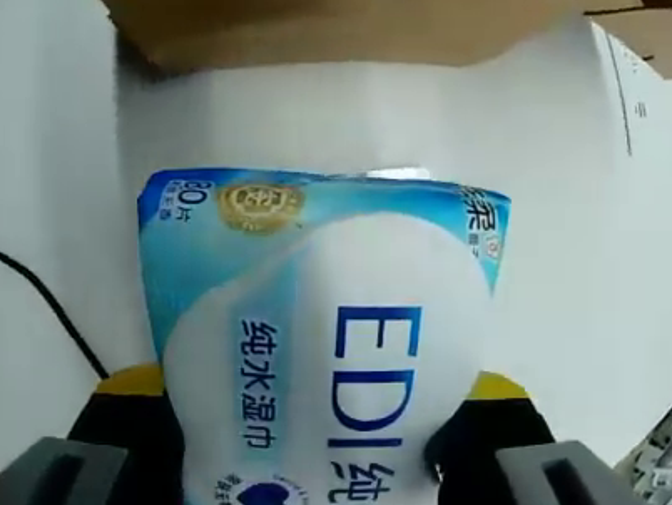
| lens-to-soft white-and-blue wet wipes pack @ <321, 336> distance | 0.067 meters |
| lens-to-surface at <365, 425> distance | 0.072 meters |
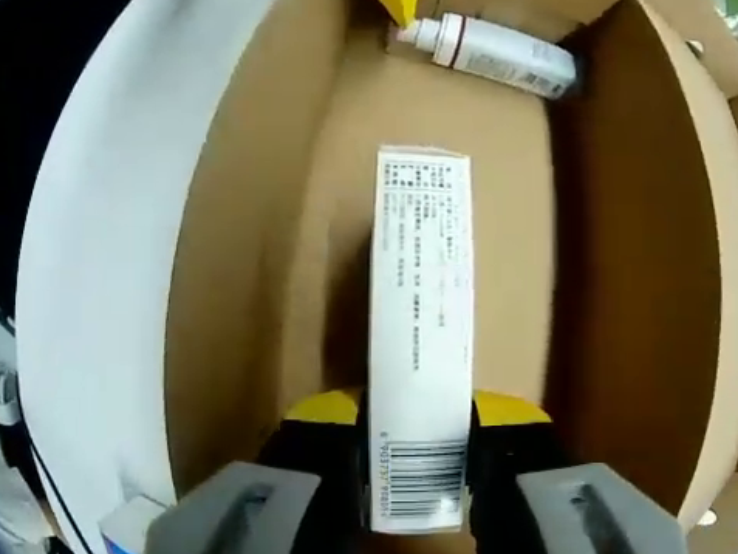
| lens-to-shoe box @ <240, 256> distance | 0.092 meters |
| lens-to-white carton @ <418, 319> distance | 0.082 meters |
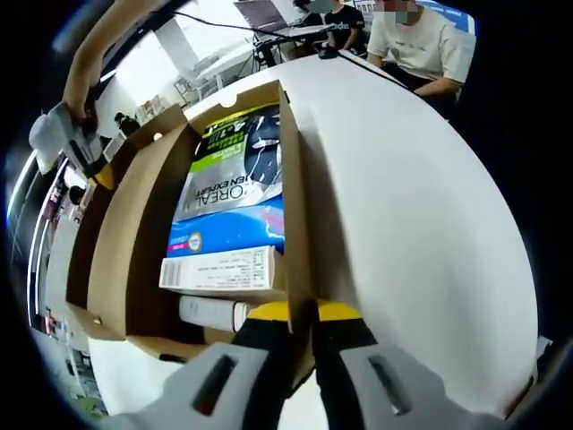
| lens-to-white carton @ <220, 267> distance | 0.119 meters |
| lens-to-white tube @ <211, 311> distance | 0.137 meters |
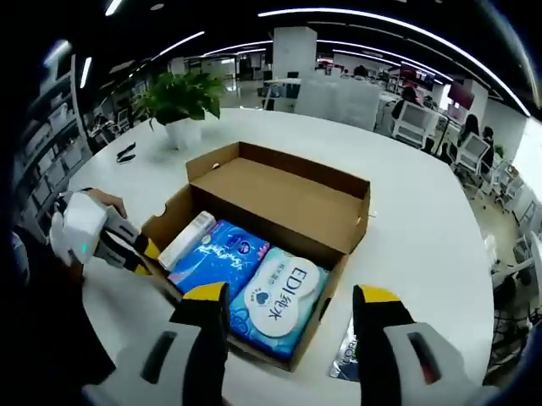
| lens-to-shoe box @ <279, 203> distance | 0.279 meters |
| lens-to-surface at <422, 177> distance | 0.506 meters |
